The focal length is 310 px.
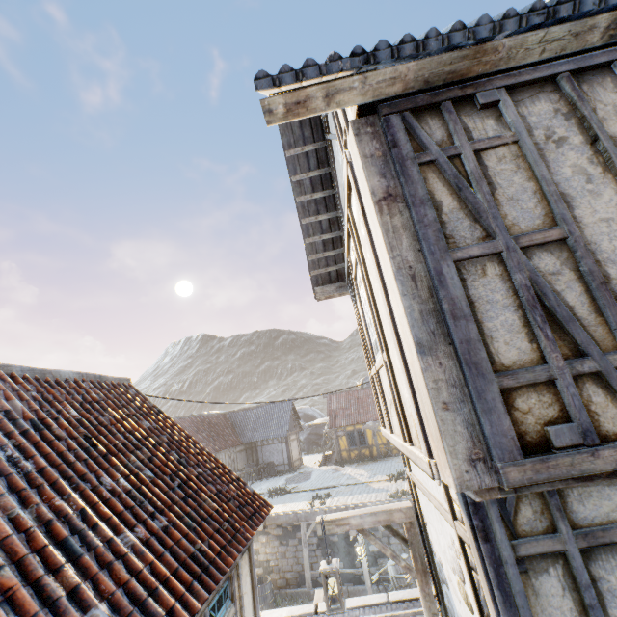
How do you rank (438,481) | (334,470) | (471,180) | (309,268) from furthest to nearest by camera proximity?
(334,470) → (309,268) → (438,481) → (471,180)

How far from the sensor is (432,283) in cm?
225

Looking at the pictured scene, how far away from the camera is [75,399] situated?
5.13m

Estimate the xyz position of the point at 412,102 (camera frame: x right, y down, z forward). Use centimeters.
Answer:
(89, -177, 265)

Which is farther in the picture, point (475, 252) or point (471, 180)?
point (471, 180)

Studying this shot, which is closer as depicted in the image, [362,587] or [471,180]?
[471,180]

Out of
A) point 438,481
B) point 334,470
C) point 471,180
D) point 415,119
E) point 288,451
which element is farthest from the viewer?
point 288,451

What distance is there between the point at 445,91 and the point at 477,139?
536mm

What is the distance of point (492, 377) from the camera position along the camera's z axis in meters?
1.95

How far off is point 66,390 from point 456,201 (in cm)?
633

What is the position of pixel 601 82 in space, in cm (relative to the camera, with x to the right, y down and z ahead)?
(241, -186, 254)

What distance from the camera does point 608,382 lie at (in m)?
1.88

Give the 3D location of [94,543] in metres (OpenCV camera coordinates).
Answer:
(-2.03, 2.24, 2.94)

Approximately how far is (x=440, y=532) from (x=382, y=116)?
172 inches

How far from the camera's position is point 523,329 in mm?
2047

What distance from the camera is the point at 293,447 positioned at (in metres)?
28.4

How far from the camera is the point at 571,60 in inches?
102

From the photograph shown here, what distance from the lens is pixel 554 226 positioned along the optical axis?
7.31 feet

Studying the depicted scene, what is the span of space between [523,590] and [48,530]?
153 inches

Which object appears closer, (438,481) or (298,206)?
(438,481)

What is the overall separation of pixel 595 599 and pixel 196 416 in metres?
28.8

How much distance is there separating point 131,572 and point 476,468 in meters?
3.31

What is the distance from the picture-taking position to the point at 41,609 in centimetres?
225
